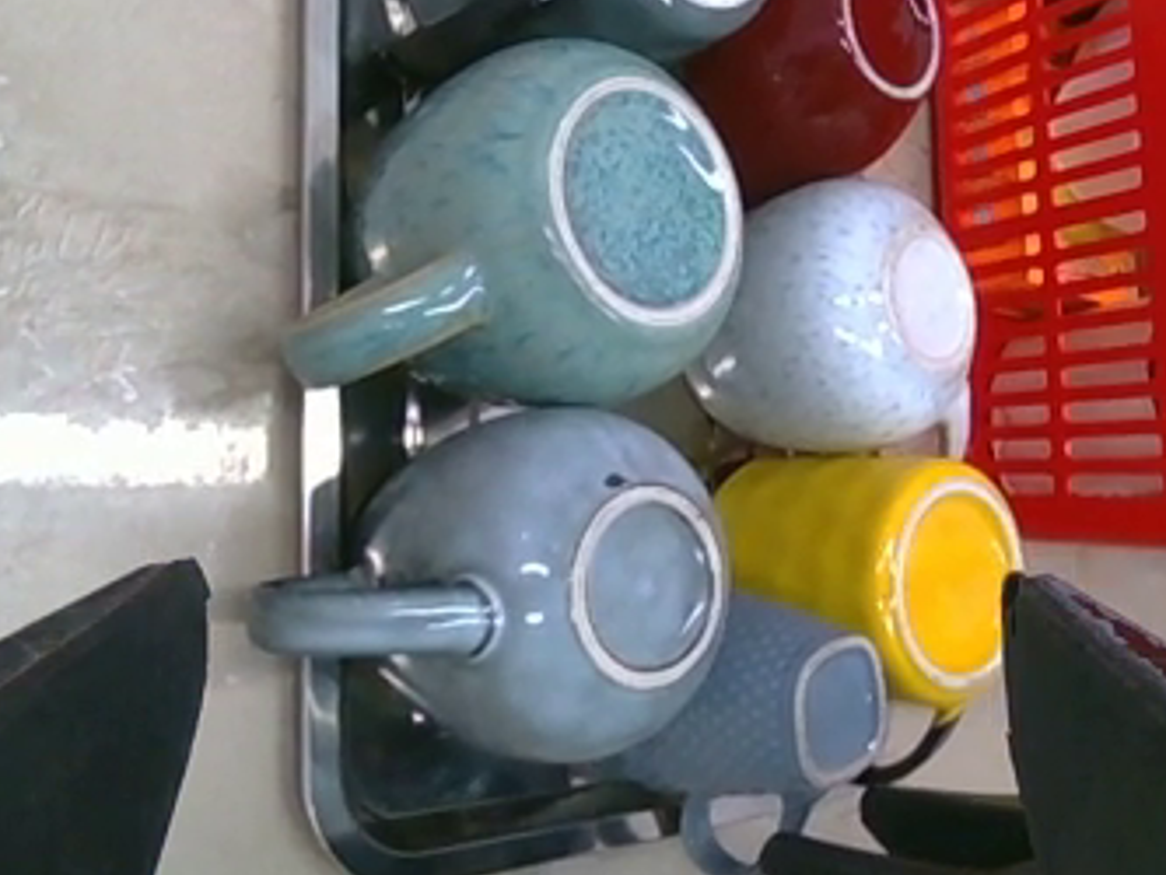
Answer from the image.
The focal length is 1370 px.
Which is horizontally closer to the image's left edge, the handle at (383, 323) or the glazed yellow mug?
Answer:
the handle
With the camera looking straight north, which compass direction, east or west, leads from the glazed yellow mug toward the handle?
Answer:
west
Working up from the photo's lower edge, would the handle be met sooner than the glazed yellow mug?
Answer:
no
